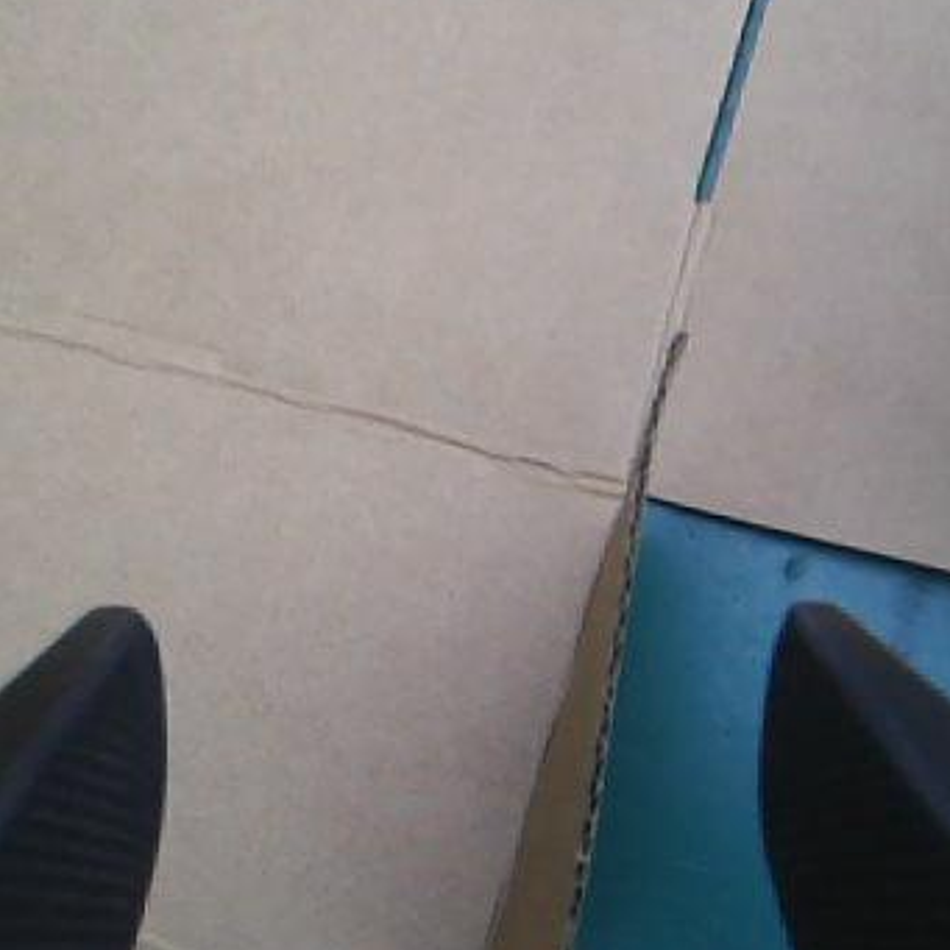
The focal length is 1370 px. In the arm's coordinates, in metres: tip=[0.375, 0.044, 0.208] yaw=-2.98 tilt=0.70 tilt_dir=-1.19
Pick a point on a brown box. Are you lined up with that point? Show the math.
Brown box: pixel (110, 157)
Going straight down, the gripper lands at: (571, 753)
Gap right in the image ≈ -0.102 m
Gap up in the image ≈ 0.126 m
Image right, in the arm's axes = (cos(yaw), sin(yaw)) = (cos(-2.98), sin(-2.98)) = (-0.987, -0.161)
Image up, in the arm's axes = (-sin(yaw), cos(yaw)) = (0.161, -0.987)
Move = gap right × image right + gap up × image up = -0.102 × (-0.987, -0.161) + 0.126 × (0.161, -0.987) = (0.121, -0.108) m
Goal = tip + move = (0.375, 0.044) + (0.121, -0.108) = (0.496, -0.064) m
Distance to move = √(0.121² + (-0.108)²) = 0.162 m
Lined up (within 0.02 m)? 0.162 ≥ 0.02, so no
